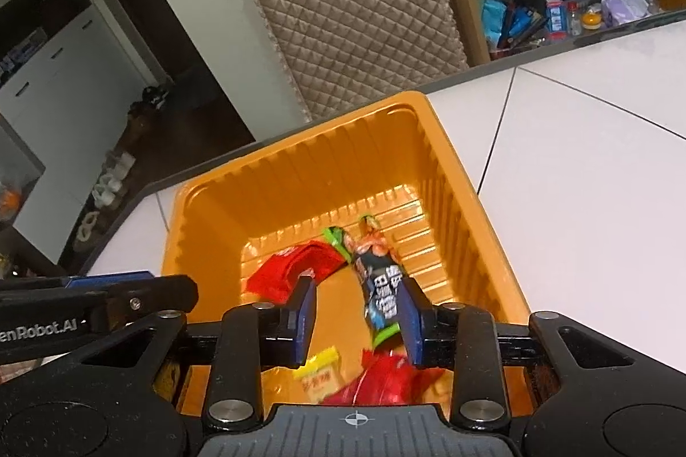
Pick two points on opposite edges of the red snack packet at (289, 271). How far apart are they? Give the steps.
Real size: about 6.6 cm
Opposite edges: (255, 292), (333, 246)
Apparent size = sqrt((333 - 255)^2 + (292 - 246)^2) = 91 px
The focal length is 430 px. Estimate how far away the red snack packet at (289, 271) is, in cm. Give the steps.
Depth = focal length * real size / apparent size = 430 * 6.6 / 91 = 31.2 cm
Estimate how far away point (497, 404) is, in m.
0.059
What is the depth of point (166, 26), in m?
2.663
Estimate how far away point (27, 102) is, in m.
1.721
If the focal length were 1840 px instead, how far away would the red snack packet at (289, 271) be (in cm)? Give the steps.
Depth = focal length * real size / apparent size = 1840 * 6.6 / 91 = 133.5 cm
